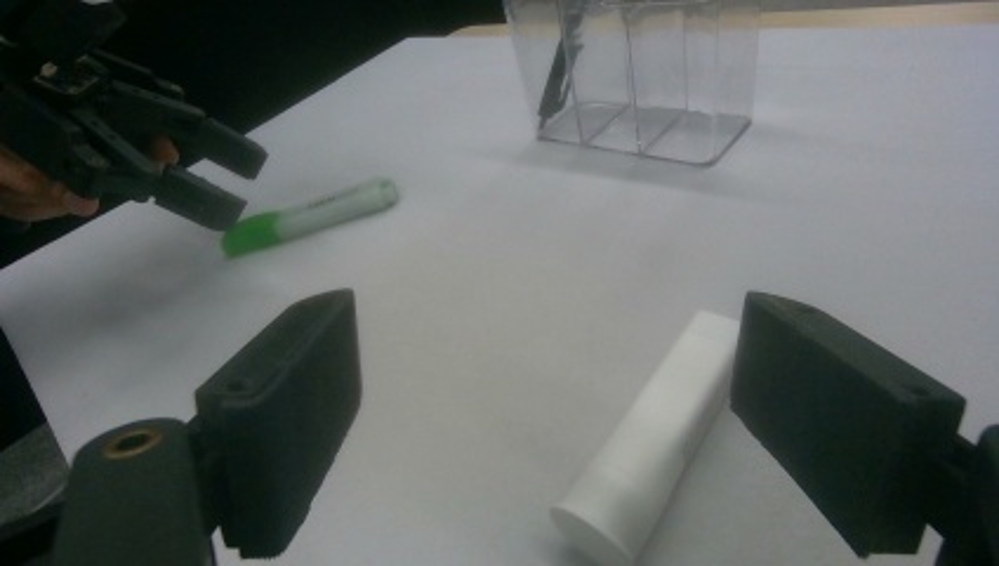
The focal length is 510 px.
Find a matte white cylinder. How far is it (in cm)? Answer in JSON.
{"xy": [604, 515], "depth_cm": 13.4}
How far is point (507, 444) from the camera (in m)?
0.186
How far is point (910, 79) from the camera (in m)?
0.295
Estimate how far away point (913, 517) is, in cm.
6.6
